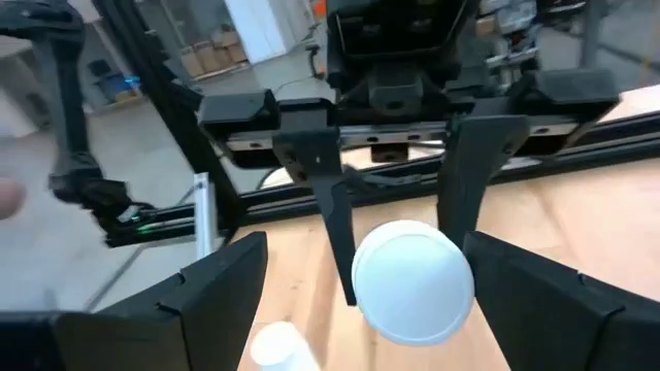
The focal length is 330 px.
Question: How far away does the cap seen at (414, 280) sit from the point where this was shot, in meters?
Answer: 0.099 meters

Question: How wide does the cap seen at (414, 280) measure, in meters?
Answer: 0.036 meters

